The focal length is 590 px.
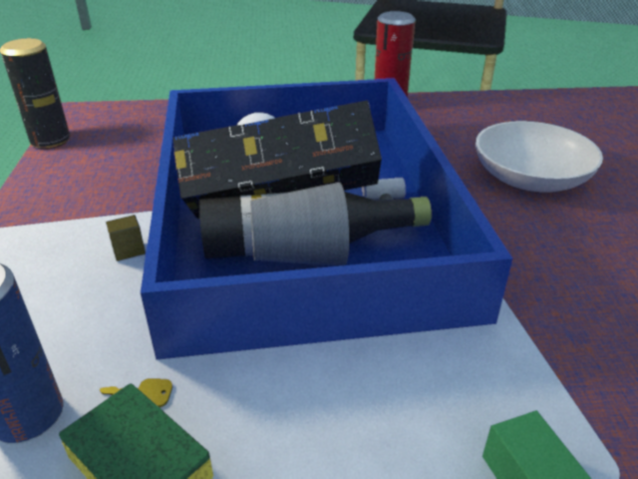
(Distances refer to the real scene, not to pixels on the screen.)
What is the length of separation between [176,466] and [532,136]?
61.4 centimetres

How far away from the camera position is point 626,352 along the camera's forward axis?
1.654ft

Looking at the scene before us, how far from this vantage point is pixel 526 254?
0.613 metres

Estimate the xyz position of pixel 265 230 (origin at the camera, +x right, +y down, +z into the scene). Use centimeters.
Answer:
(-4.5, -0.8, 50.2)

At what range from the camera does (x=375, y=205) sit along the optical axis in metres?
0.598

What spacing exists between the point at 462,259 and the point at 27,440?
0.358 m

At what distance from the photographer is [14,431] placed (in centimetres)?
41.9

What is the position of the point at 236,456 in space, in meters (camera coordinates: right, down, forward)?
(-0.059, 0.155, 0.423)

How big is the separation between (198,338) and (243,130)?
0.224 metres

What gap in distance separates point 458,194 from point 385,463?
0.268 meters

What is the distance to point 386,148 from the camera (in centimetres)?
79.5

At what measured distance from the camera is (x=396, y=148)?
0.784m

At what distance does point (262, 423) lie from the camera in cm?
44.6

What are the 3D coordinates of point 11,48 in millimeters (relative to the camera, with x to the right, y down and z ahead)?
(-377, -234, 724)

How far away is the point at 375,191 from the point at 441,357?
0.779 feet

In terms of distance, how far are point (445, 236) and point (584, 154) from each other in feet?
0.832

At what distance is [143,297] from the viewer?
45.5 centimetres

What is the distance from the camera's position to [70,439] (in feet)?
1.316
